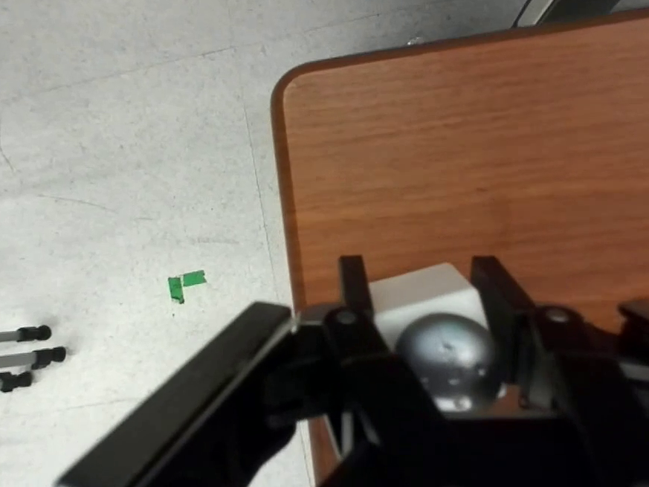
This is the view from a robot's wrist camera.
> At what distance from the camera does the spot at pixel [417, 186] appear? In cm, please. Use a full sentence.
The distance from the camera to the spot at pixel [417, 186] is 20.2 centimeters.
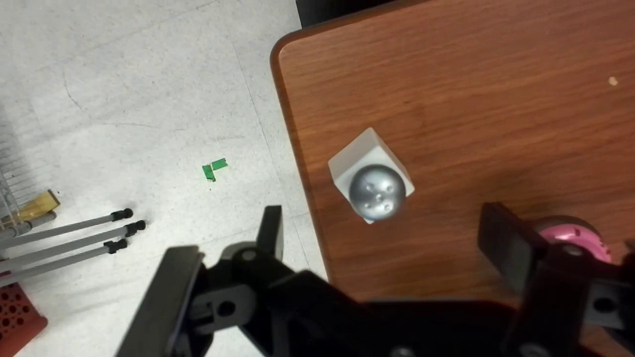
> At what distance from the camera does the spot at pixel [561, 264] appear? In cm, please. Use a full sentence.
The distance from the camera to the spot at pixel [561, 264] is 11.1 centimeters.
